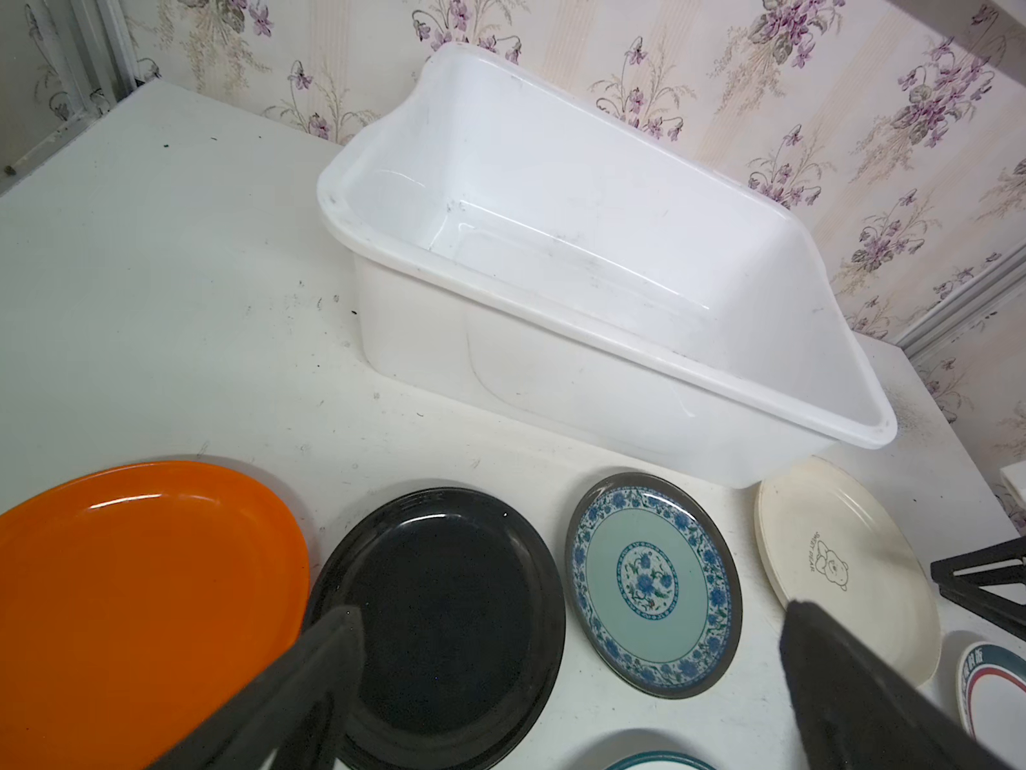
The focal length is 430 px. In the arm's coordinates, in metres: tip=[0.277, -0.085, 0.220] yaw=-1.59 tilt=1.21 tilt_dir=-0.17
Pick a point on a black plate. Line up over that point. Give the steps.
Black plate: at (444, 571)
Where the gripper would land: (439, 721)
Error right in the image ≈ -0.012 m
Error up in the image ≈ 0.072 m
Image right, in the arm's axes = (cos(yaw), sin(yaw)) = (cos(-1.59), sin(-1.59)) = (-0.019, -1.000)
Image up, in the arm's axes = (-sin(yaw), cos(yaw)) = (1.000, -0.019)
Move = error right × image right + error up × image up = -0.012 × (-0.019, -1.000) + 0.072 × (1.000, -0.019) = (0.072, 0.011) m
New position = tip + move = (0.277, -0.085) + (0.072, 0.011) = (0.349, -0.074) m
Distance to move = √(0.072² + 0.011²) = 0.073 m
Lined up to begin with (within 0.02 m)? 0.073 ≥ 0.02, so no
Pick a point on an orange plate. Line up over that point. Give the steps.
Orange plate: at (139, 579)
Where the gripper would land: (439, 721)
Error right in the image ≈ -0.159 m
Error up in the image ≈ 0.048 m
Image right, in the arm's axes = (cos(yaw), sin(yaw)) = (cos(-1.59), sin(-1.59)) = (-0.019, -1.000)
Image up, in the arm's axes = (-sin(yaw), cos(yaw)) = (1.000, -0.019)
Move = error right × image right + error up × image up = -0.159 × (-0.019, -1.000) + 0.048 × (1.000, -0.019) = (0.051, 0.158) m
New position = tip + move = (0.277, -0.085) + (0.051, 0.158) = (0.328, 0.073) m
Distance to move = √(0.051² + 0.158²) = 0.166 m
Lined up to begin with (within 0.02 m)? 0.166 ≥ 0.02, so no
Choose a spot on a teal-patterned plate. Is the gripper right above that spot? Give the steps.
Teal-patterned plate: at (655, 579)
Where the gripper would land: (439, 721)
Error right in the image ≈ 0.148 m
Error up in the image ≈ 0.089 m
Image right, in the arm's axes = (cos(yaw), sin(yaw)) = (cos(-1.59), sin(-1.59)) = (-0.019, -1.000)
Image up, in the arm's axes = (-sin(yaw), cos(yaw)) = (1.000, -0.019)
Move = error right × image right + error up × image up = 0.148 × (-0.019, -1.000) + 0.089 × (1.000, -0.019) = (0.086, -0.150) m
New position = tip + move = (0.277, -0.085) + (0.086, -0.150) = (0.363, -0.235) m
Distance to move = √(0.086² + (-0.150)²) = 0.173 m
Lined up (within 0.02 m)? 0.173 ≥ 0.02, so no
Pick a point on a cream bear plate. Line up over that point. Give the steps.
Cream bear plate: at (839, 560)
Where the gripper would land: (439, 721)
Error right in the image ≈ 0.367 m
Error up in the image ≈ 0.132 m
Image right, in the arm's axes = (cos(yaw), sin(yaw)) = (cos(-1.59), sin(-1.59)) = (-0.019, -1.000)
Image up, in the arm's axes = (-sin(yaw), cos(yaw)) = (1.000, -0.019)
Move = error right × image right + error up × image up = 0.367 × (-0.019, -1.000) + 0.132 × (1.000, -0.019) = (0.125, -0.370) m
New position = tip + move = (0.277, -0.085) + (0.125, -0.370) = (0.402, -0.455) m
Distance to move = √(0.125² + (-0.370)²) = 0.391 m
Lined up to begin with (within 0.02 m)? 0.391 ≥ 0.02, so no
